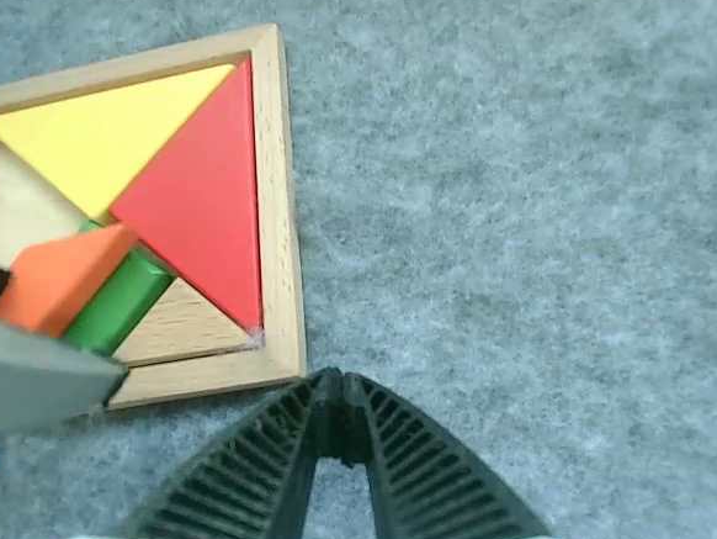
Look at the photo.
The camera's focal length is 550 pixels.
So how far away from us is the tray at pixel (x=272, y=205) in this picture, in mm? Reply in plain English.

The distance from the camera to the tray at pixel (x=272, y=205) is 162mm.

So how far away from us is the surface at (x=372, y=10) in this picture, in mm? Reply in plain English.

The distance from the camera to the surface at (x=372, y=10) is 188mm.

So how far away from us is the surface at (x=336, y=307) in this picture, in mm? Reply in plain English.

The distance from the camera to the surface at (x=336, y=307) is 156mm.

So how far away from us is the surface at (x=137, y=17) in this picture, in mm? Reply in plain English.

The distance from the camera to the surface at (x=137, y=17) is 211mm.

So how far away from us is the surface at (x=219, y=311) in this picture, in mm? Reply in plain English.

The distance from the camera to the surface at (x=219, y=311) is 156mm.

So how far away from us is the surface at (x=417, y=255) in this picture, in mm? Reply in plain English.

The distance from the camera to the surface at (x=417, y=255) is 156mm.

